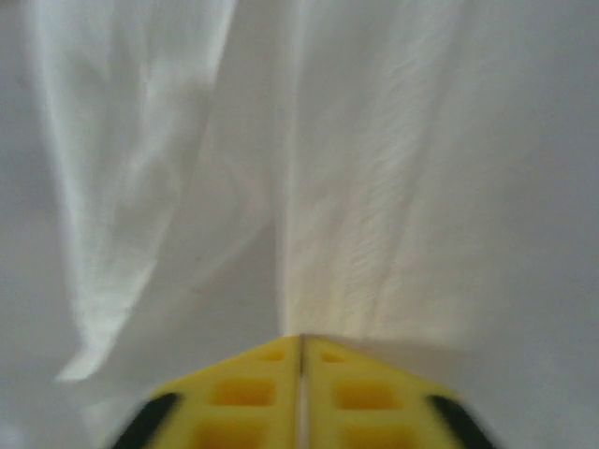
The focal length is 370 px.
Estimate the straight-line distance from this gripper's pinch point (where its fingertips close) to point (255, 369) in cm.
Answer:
2.2

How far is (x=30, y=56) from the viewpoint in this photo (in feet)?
1.14

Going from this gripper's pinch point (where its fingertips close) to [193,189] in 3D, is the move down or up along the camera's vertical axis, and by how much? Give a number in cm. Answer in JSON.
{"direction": "up", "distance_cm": 5.8}

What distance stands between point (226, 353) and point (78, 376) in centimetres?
8.2

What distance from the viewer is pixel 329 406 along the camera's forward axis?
0.06 metres

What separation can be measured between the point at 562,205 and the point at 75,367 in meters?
0.36

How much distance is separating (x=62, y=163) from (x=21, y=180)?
1.24 inches

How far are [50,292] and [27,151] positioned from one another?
0.14 m

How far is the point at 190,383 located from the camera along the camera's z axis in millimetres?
69

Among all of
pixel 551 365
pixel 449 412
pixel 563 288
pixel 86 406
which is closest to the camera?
pixel 449 412

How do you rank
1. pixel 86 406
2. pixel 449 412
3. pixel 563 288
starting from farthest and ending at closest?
pixel 563 288, pixel 86 406, pixel 449 412

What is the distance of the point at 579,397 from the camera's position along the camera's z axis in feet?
0.70

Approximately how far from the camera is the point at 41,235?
252 mm

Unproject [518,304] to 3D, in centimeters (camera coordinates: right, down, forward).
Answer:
(14.8, 5.3, 24.4)

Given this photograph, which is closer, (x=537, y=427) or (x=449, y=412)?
(x=449, y=412)

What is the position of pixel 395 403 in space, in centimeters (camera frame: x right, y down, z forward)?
(1.7, 3.2, 6.5)

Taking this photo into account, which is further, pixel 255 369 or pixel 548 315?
pixel 548 315

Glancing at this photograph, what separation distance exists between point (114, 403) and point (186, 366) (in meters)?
0.04

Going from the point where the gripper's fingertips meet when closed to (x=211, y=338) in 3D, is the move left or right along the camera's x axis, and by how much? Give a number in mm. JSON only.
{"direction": "left", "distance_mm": 51}

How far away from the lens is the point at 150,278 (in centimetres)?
22.8

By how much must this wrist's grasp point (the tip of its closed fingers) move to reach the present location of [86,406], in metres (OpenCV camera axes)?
(-0.113, 0.063, 0.099)

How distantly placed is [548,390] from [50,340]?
0.963 ft

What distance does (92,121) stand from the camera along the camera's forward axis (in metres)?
0.29

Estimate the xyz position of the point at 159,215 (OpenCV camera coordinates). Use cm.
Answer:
(-9.3, -0.6, 24.6)

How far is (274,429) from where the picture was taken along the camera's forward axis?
5.6 centimetres

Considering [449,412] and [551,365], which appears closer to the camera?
[449,412]

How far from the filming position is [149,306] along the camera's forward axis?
0.722 ft
